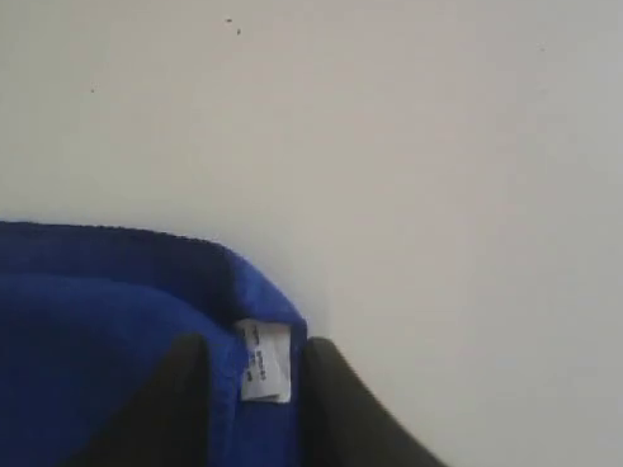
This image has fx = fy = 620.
Prompt: Would the gripper's fingertips need to travel more than 12 inches in a straight line to reach the blue towel seen at (0, 339)?
Response: no

Prompt: Does a forward translation of 7 inches leave the gripper's fingertips short of the point level with the white tag seen at (268, 374)?
Response: no

Prompt: The blue towel seen at (0, 339) is the target. Which way does the white tag seen at (268, 374) have to move in the image to reach it, right or left?
Response: left

